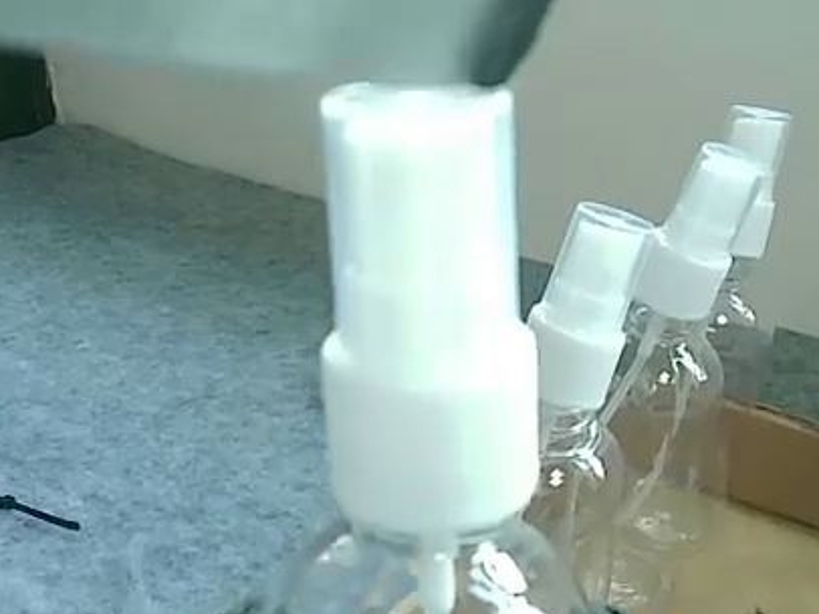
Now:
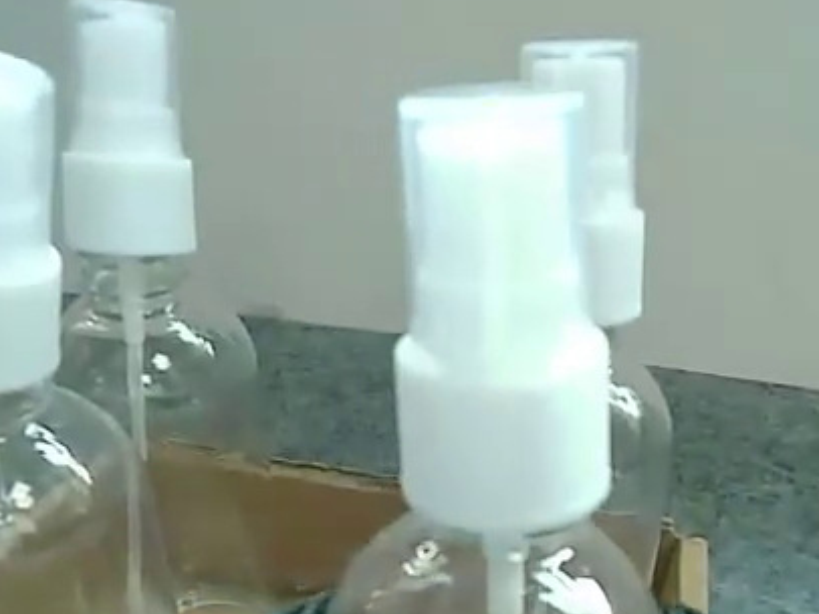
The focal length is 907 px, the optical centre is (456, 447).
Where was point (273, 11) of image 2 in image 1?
[760, 76]
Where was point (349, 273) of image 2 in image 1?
[766, 281]
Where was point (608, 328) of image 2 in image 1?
out of view
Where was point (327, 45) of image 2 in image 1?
[797, 105]
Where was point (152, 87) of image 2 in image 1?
[766, 157]
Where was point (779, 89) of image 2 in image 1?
out of view
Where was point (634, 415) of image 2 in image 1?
out of view
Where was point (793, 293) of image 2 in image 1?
out of view
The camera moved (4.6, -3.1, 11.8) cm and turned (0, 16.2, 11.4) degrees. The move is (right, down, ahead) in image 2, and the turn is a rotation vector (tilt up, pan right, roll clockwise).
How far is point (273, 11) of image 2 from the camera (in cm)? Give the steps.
Match in image 1: (760, 76)
Lens distortion: small
Corrected for the turn = (760, 76) rotated by (0, -16.2, -11.4) degrees = (420, 65)
Shift in x = 420 - 273 = 147 px
Pixels from centre = 420 - 456 = -36 px
Depth = (focal length × move right - pixels from centre × move ahead) / shift = (907 × 4.6 - (-36) × 11.8) / 147 = (4172.2 - (-424.8)) / 147 = 4597 / 147 = 31.3 cm
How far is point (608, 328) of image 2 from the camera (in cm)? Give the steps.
Match in image 1: out of view, so can't triangulate
Depth by eye ≈ 14.7 cm
